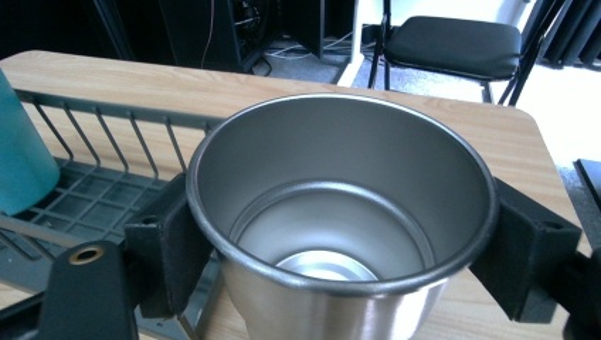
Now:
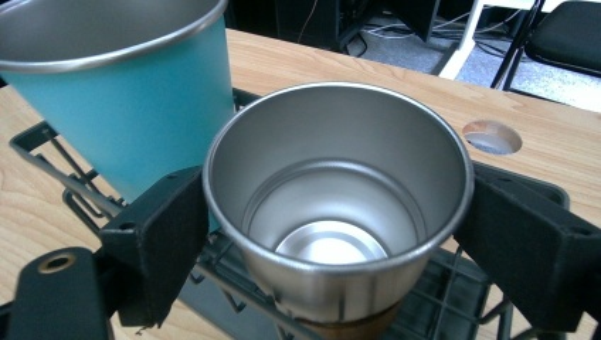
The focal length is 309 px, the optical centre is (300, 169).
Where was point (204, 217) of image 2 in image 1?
on the gripper
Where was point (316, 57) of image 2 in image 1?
[175, 74]
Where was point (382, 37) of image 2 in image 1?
[284, 58]
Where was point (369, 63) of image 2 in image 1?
[220, 74]
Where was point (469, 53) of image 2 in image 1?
[360, 65]
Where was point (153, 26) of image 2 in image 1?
out of view
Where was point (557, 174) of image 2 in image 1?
hidden
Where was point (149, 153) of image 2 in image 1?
out of view
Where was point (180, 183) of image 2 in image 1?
on the gripper
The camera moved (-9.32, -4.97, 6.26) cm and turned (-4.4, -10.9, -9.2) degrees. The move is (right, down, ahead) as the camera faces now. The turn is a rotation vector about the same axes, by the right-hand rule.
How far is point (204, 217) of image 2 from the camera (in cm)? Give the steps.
Same point in image 1: it moves with the camera, so can't triangulate
Estimated depth ≈ 8.7 cm
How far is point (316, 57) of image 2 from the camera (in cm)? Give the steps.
Same point in image 1: (175, 74)
Lens distortion: small
Without the rotation = (175, 74) rotated by (4.4, 10.9, 9.2) degrees = (254, 39)
Disparity in x = 254 - 316 = -62 px
Pixels from centre = 254 - 300 = -46 px
Depth = (focal length * move right - pixels from centre * move ahead) / disparity = (309 * (-9.32) - (-46) * 6.26) / (-62) = (-2879.88 - (-287.96)) / (-62) = -2591.92 / (-62) = 41.8 cm
